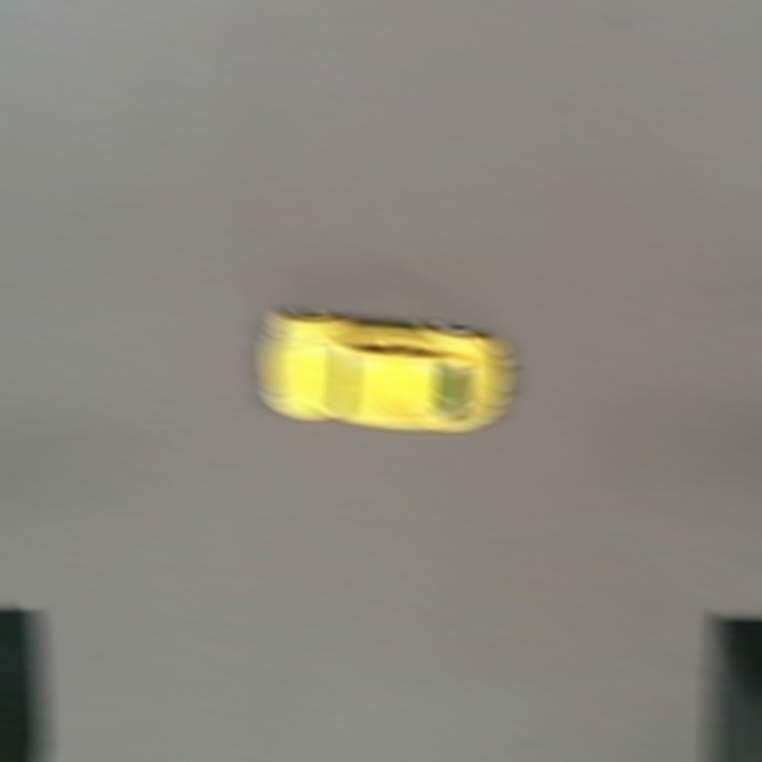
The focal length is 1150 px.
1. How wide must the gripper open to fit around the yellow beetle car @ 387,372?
approximately 4.7cm
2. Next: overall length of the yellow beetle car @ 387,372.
approximately 10.8cm
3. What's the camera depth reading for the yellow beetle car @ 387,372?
approximately 50.8cm
